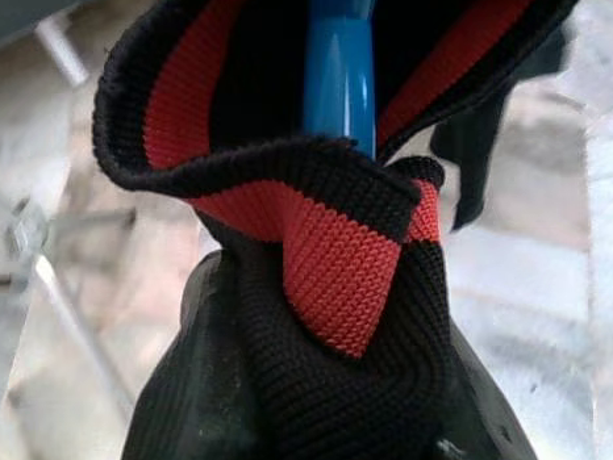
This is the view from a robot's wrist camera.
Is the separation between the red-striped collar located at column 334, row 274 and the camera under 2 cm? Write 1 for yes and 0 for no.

0

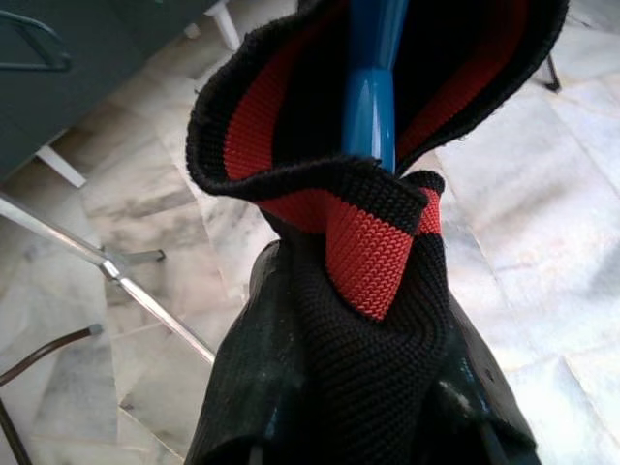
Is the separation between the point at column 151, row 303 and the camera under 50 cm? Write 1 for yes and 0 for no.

0

